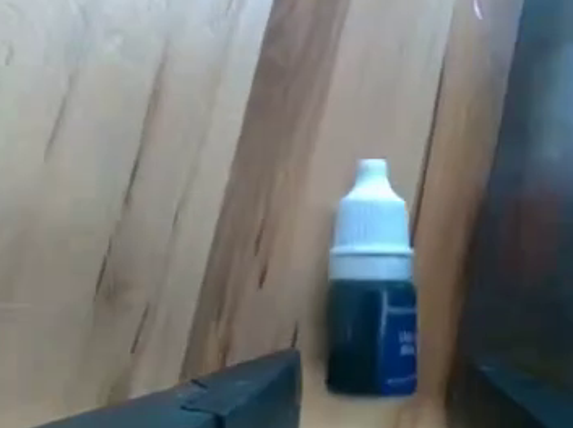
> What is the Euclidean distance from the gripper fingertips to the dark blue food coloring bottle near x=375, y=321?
12mm.
